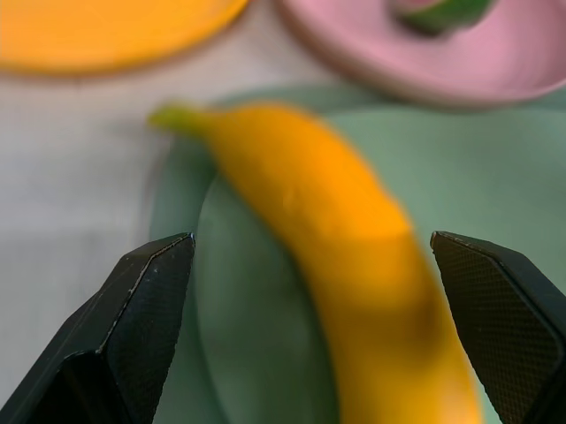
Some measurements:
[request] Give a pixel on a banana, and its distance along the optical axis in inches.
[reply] x=354, y=256, 4.2 inches
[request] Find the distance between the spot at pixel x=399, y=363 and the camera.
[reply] Roughly 3.7 inches
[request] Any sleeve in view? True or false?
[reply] False
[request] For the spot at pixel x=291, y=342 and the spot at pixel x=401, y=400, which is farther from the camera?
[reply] The spot at pixel x=291, y=342
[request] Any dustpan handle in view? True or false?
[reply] False
